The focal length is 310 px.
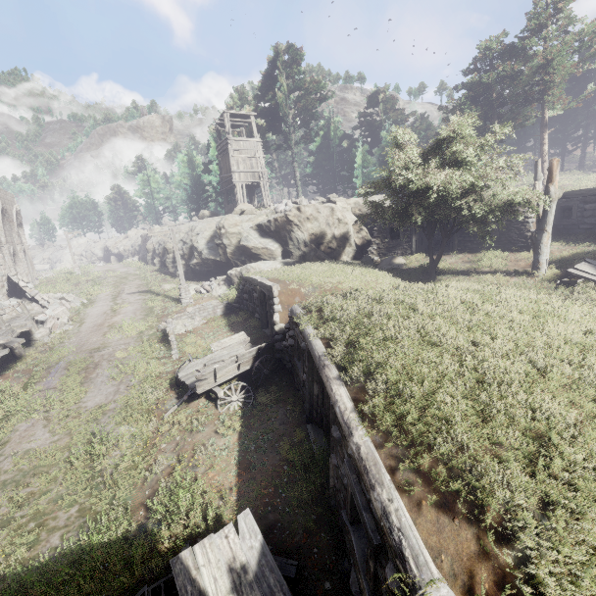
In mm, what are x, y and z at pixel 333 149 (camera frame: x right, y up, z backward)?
(4536, 18787, -39095)

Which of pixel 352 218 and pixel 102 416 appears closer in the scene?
pixel 102 416

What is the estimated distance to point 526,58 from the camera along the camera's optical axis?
74.4 ft

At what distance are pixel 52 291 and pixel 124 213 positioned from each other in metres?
44.7

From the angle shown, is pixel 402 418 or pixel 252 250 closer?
pixel 402 418

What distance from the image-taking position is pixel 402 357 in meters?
5.79

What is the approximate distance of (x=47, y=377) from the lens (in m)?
12.6

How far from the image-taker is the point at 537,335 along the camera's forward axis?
5715mm

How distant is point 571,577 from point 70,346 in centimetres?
1791

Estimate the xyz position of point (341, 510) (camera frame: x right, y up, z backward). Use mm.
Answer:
(824, -3971, -5960)

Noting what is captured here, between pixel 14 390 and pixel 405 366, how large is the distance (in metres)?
14.4

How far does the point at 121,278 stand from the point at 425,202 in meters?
27.3

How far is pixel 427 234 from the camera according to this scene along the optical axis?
51.0 ft

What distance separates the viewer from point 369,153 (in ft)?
122

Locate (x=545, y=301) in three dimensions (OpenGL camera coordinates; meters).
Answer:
(6.31, -0.07, -7.92)

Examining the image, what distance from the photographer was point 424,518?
3.47 meters

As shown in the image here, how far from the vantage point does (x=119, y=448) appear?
8826mm

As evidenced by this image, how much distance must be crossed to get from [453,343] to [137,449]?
8568 mm

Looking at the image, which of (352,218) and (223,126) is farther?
(223,126)

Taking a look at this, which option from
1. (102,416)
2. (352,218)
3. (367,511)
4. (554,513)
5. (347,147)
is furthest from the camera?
(347,147)

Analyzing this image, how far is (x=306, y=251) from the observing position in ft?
69.5

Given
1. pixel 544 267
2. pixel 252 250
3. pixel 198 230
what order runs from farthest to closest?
pixel 198 230 > pixel 252 250 > pixel 544 267

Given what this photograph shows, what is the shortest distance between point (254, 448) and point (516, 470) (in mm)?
6402
